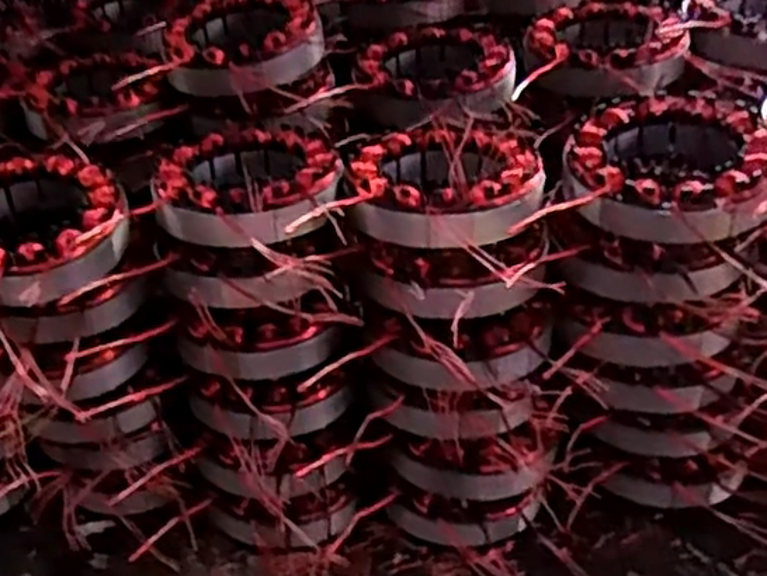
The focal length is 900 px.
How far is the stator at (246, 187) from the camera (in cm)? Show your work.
Edges: (152, 195), (342, 171)
True size ≈ 8.8 cm
Apparent size = √((342 - 152)² + (195 - 171)²) = 192 px
Distance from the camera = focal length × true size / apparent size = 900 × 8.8 / 192 = 41.3 cm
